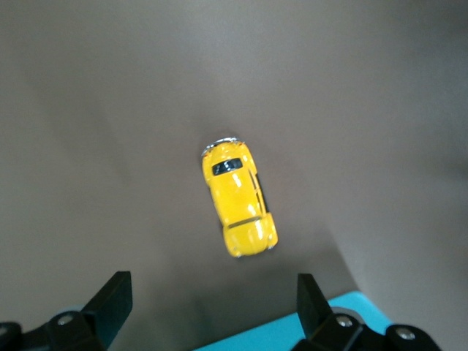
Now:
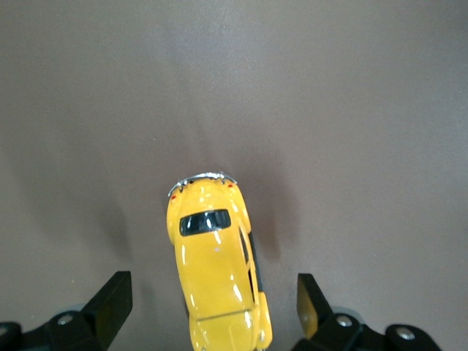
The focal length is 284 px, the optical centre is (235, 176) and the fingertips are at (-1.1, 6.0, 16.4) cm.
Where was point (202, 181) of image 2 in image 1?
[223, 144]
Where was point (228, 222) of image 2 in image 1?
[240, 165]
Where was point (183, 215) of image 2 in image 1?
[213, 164]
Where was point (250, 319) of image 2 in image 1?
[261, 226]
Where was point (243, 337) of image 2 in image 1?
[258, 237]
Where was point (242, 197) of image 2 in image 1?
[249, 151]
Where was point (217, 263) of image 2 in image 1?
[236, 190]
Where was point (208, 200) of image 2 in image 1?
[227, 154]
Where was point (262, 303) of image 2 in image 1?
[268, 218]
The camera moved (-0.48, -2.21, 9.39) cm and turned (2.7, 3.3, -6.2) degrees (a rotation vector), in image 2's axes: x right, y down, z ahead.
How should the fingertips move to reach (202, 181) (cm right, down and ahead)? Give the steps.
In image 1: (223, 144)
Lens distortion: small
Without the rotation = (223, 144) rotated by (-2.7, -3.3, 6.2) degrees = (209, 155)
Parallax in y = 155 - 181 = -26 px
Pixels from centre = 155 - 176 = -21 px
Depth = (focal length * move down - pixels from centre * move ahead) / parallax = (284 * (-2.21) - (-21) * 9.39) / (-26) = (-627.64 - (-197.19)) / (-26) = -430.45 / (-26) = 16.6 cm
Right of the camera = (x - centre x) * depth / focal length = (202 - 235) * 16.6 / 284 = -1.9 cm
Down from the camera = (y - centre y) * depth / focal length = (181 - 176) * 16.6 / 284 = 0.3 cm
From the fingertips = (right, down, depth) - fingertips = (-1.9, 0.3, 16.6) - (-1.1, 6.0, 16.4) = (-0.8, -5.7, 0.2) cm
Between the fingers? no
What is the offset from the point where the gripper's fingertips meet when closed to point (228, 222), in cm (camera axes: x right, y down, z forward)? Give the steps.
In image 1: (240, 165)
Lens distortion: small
Without the rotation = (240, 165) rotated by (-2.7, -3.3, 6.2) degrees = (224, 178)
Parallax in y = 178 - 222 = -44 px
Pixels from centre = 178 - 176 = 2 px
Depth = (focal length * move down - pixels from centre * move ahead) / parallax = (284 * (-2.21) - 2 * 9.39) / (-44) = (-627.64 - 18.78) / (-44) = -646.42 / (-44) = 14.7 cm
Right of the camera = (x - centre x) * depth / focal length = (228 - 235) * 14.7 / 284 = -0.4 cm
Down from the camera = (y - centre y) * depth / focal length = (222 - 176) * 14.7 / 284 = 2.4 cm
From the fingertips = (right, down, depth) - fingertips = (-0.4, 2.4, 14.7) - (-1.1, 6.0, 16.4) = (0.7, -3.6, -1.7) cm
Between the fingers? no
